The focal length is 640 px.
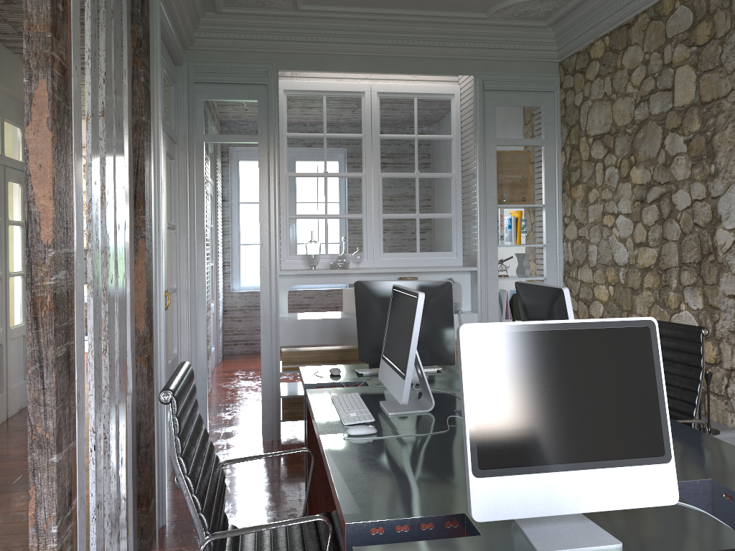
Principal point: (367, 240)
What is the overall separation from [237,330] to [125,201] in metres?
5.67

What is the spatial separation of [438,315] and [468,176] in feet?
7.16

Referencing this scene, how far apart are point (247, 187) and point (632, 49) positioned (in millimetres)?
5514

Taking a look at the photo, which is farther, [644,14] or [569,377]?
[644,14]

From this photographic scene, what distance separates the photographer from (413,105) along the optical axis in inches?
201

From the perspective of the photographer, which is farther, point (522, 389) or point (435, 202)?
point (435, 202)

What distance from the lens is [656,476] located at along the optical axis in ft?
4.66

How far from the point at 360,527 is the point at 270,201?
128 inches

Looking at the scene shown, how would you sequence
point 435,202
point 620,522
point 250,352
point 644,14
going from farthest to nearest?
point 250,352
point 435,202
point 644,14
point 620,522

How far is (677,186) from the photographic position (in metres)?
3.55

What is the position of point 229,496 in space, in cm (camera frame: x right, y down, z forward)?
(-77, 143, 354)

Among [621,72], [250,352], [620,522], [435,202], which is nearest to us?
[620,522]

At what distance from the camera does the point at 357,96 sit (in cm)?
503

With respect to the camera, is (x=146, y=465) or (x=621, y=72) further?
(x=621, y=72)

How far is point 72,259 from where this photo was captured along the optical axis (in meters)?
1.77

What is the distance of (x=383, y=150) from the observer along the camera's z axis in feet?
16.6

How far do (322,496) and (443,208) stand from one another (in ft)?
9.16

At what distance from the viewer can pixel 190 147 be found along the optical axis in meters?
4.45

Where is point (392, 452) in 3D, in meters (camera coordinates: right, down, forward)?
(0.08, 0.68, 2.02)

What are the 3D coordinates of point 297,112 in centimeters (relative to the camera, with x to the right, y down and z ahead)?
(-55, -100, 496)

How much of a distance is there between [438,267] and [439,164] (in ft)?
2.83

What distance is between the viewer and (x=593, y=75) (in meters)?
4.43

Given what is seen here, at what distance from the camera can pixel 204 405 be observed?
448 centimetres
